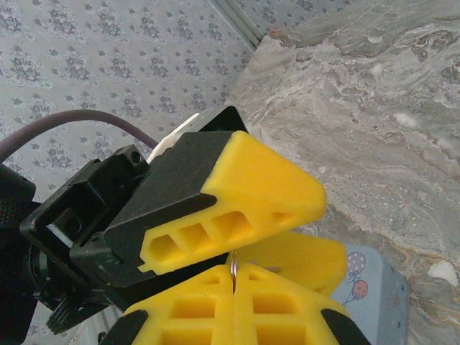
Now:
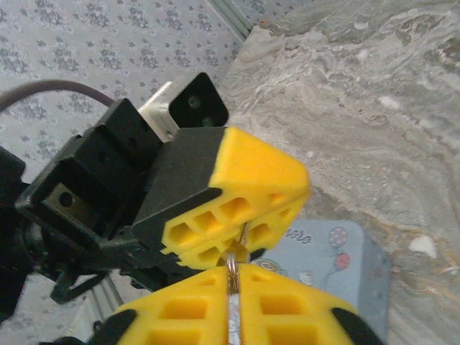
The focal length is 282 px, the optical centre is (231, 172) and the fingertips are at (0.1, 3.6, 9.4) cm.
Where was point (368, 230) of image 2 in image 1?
[384, 252]
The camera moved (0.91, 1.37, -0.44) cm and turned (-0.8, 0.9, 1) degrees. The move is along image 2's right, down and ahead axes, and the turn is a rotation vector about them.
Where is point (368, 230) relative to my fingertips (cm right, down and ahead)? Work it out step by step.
Same point in image 1: (384, 252)
Lens distortion: small
With the camera's turn undone = (384, 252) rotated by (0.8, -0.9, -1) degrees = (379, 245)
Shift in y = 245 - 230 = 15 px
Pixels from centre = 245 - 172 = 73 px
Depth = (focal length * move down - pixels from centre * move ahead) / shift = (282 * 1.37 - 73 * (-0.44)) / 15 = (386.34 - (-32.12)) / 15 = 418.46 / 15 = 27.9 cm
Right of the camera: about 13.7 cm
Down from the camera: about 5.8 cm
From the fingertips = (right, down, depth) - fingertips = (13.7, 5.8, 27.9) - (0.1, 3.6, 9.4) = (13.6, 2.2, 18.5) cm
Between the fingers? no
